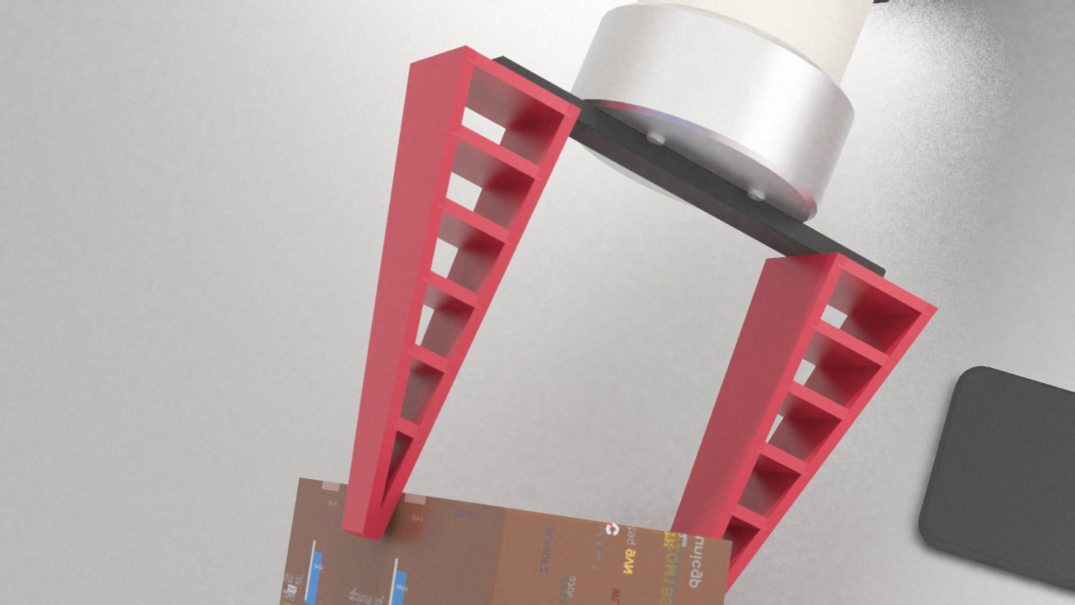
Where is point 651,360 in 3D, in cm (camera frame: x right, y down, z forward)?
(4.3, 2.2, 87.0)

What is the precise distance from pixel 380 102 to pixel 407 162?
0.294 meters

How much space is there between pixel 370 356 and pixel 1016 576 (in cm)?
32.8

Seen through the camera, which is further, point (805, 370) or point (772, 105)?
point (805, 370)

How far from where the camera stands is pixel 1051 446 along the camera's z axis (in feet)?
2.784

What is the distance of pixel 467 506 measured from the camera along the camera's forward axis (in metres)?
0.554

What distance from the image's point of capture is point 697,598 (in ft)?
1.819

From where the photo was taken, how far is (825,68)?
629mm

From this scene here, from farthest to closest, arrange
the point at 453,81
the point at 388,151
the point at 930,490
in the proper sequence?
the point at 388,151
the point at 930,490
the point at 453,81

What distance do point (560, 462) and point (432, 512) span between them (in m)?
0.286

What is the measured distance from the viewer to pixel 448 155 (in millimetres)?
593

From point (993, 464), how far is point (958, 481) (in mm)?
15

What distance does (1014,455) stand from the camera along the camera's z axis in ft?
2.781

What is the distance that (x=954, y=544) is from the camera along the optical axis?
32.98 inches

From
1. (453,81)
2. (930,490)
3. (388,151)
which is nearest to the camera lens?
(453,81)

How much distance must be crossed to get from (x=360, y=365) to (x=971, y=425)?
0.745 ft

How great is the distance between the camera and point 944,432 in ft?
2.796

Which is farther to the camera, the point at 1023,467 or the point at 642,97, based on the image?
the point at 1023,467

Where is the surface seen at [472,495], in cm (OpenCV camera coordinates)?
(-2.4, 7.1, 85.5)

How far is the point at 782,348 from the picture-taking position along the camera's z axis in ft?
2.101

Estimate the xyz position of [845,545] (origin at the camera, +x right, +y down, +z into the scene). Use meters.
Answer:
(0.112, 0.089, 0.846)

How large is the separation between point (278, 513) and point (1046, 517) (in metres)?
0.280
